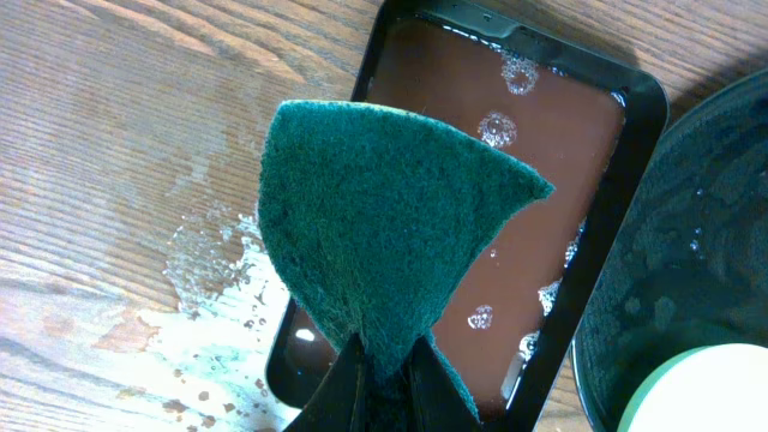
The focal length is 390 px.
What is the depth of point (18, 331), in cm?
27.4
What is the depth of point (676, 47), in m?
0.271
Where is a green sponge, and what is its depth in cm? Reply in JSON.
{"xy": [393, 196], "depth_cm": 8.9}
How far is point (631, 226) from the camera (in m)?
0.287
